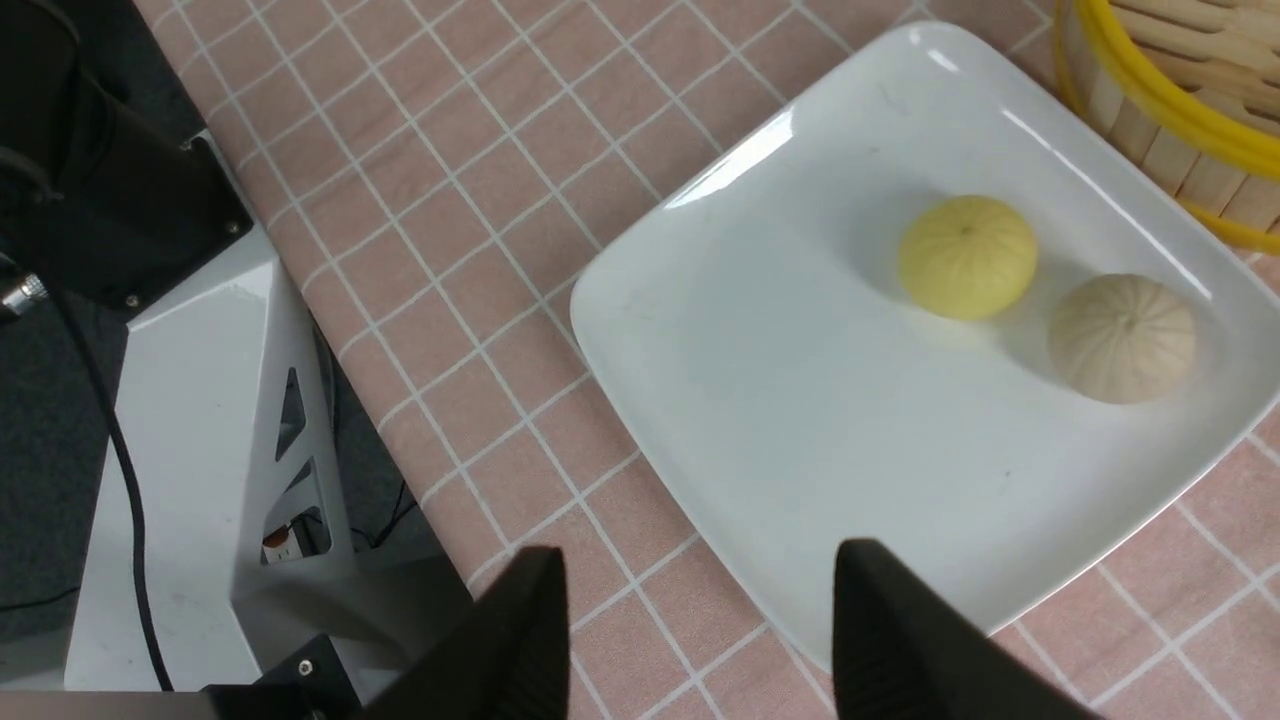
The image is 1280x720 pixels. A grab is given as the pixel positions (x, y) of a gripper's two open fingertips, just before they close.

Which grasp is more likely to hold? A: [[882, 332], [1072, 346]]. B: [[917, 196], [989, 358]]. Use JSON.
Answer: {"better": "B", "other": "slips"}

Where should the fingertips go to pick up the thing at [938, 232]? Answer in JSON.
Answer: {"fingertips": [[875, 264], [1059, 274]]}

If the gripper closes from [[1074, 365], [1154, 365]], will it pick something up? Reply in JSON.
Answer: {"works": false, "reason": "too_narrow"}

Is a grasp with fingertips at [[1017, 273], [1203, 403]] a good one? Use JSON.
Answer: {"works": false, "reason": "blocked"}

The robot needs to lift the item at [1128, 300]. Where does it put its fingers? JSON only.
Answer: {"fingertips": [[1049, 429], [1173, 264]]}

